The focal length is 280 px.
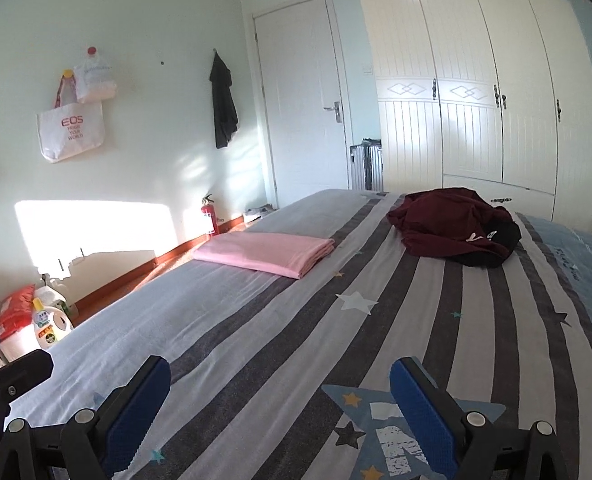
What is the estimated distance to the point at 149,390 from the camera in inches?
3.13

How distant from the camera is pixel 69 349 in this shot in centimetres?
35.0

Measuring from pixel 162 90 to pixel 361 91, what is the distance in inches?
61.19

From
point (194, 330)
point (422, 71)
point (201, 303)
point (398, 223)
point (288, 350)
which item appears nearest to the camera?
point (288, 350)

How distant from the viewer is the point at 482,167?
53.86 inches

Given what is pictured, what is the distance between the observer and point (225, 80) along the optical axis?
213.2 cm

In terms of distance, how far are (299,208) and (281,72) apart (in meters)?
1.987

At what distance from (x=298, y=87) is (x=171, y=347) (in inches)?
98.78

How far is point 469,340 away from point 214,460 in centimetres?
35.3

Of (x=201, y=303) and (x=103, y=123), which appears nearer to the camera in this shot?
(x=201, y=303)

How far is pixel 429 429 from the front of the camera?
0.217ft

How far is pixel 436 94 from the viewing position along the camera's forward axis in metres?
1.360

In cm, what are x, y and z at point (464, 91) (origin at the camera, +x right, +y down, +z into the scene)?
(98.8, -91.2, 125.9)

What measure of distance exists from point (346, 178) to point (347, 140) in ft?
1.117

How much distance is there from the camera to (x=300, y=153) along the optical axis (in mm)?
2560

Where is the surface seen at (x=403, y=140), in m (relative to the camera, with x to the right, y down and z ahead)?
(0.666, -0.636, 1.579)

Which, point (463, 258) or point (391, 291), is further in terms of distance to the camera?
point (463, 258)

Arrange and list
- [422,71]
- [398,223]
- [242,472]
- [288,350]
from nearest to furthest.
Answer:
1. [242,472]
2. [288,350]
3. [398,223]
4. [422,71]

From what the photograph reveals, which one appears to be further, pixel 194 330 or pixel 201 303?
pixel 201 303

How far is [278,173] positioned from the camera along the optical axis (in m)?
2.770

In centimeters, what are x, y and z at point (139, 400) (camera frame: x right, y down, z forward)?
(-5.3, 5.2, 7.2)

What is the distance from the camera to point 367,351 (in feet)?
1.085

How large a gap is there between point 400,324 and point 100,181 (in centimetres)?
177.9
